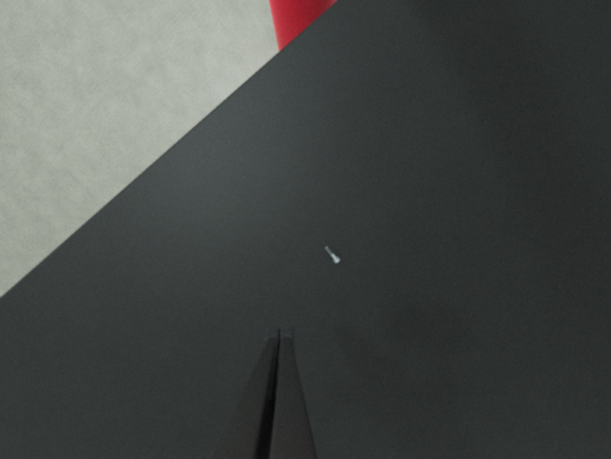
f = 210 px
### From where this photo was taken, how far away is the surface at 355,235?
About 19.0 cm from the camera.

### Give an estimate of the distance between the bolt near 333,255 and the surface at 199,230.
Approximately 12.2 cm.

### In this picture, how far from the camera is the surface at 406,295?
Maybe 20.7 cm.

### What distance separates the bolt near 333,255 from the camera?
Maybe 19.0 cm.

